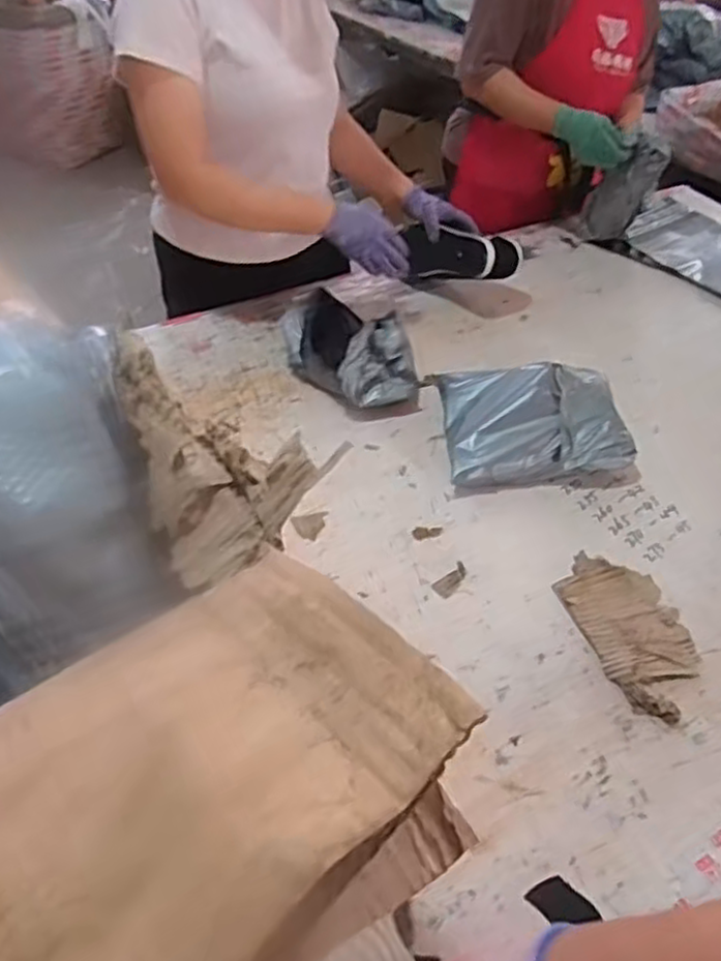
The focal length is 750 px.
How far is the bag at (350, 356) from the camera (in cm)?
119.5
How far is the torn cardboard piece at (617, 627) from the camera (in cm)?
89.7
